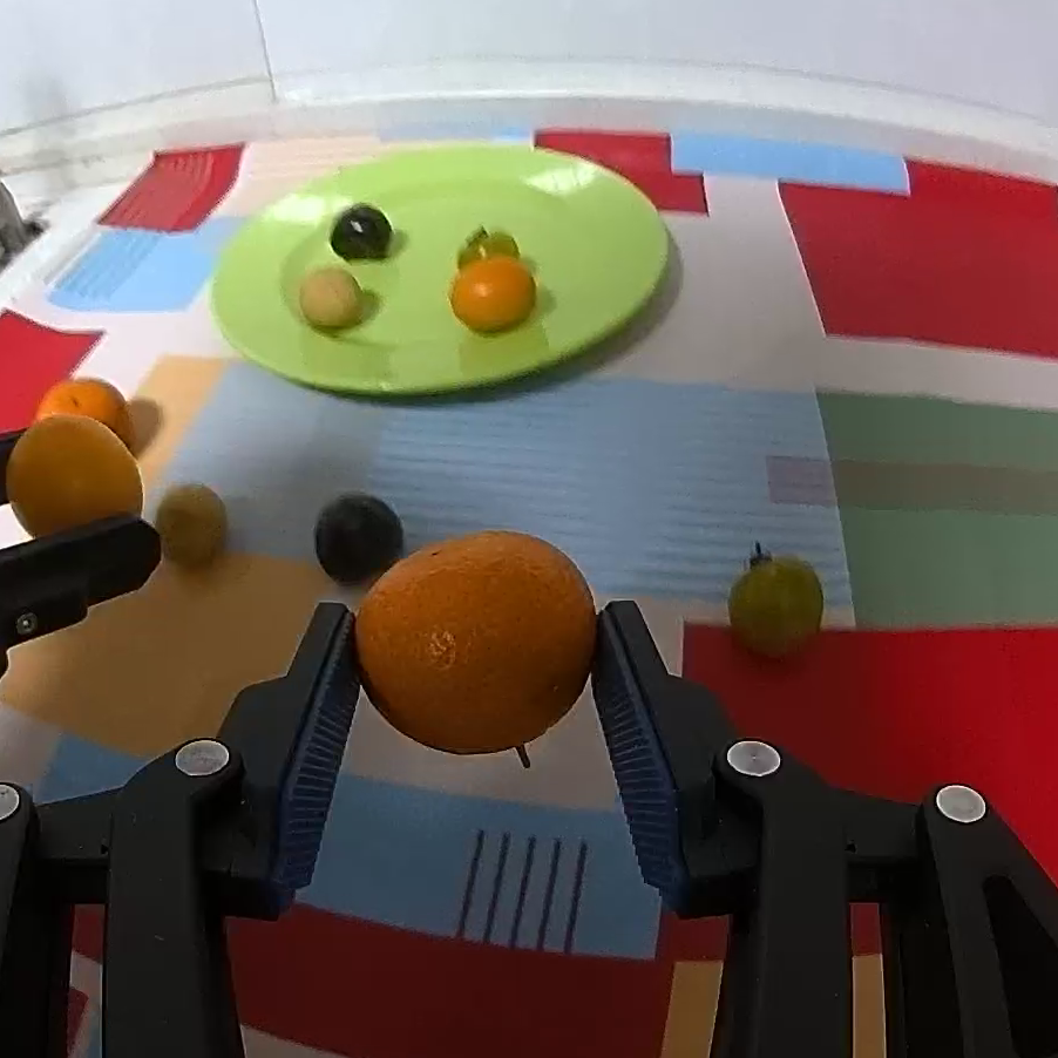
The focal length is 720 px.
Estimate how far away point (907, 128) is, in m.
0.37
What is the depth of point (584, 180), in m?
0.37
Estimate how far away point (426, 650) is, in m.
0.10
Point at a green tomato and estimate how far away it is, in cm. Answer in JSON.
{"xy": [777, 603], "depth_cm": 18.0}
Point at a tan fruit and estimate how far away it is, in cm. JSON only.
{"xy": [192, 524], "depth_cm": 22.1}
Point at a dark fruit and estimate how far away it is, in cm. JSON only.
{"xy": [357, 536], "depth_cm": 21.2}
